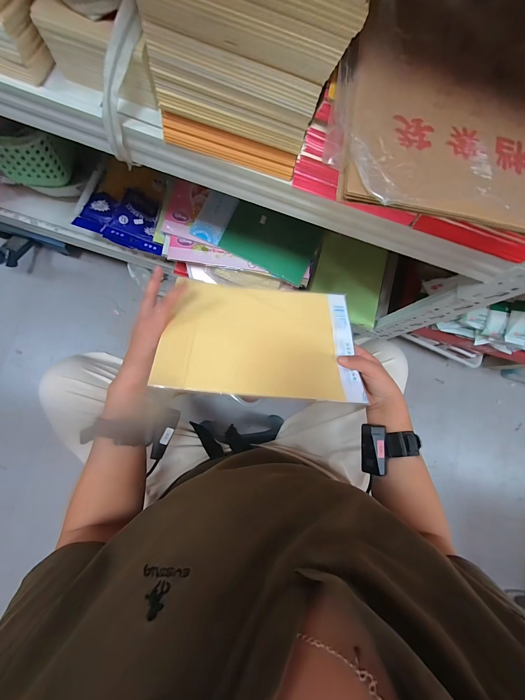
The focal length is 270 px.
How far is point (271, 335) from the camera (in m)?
0.416
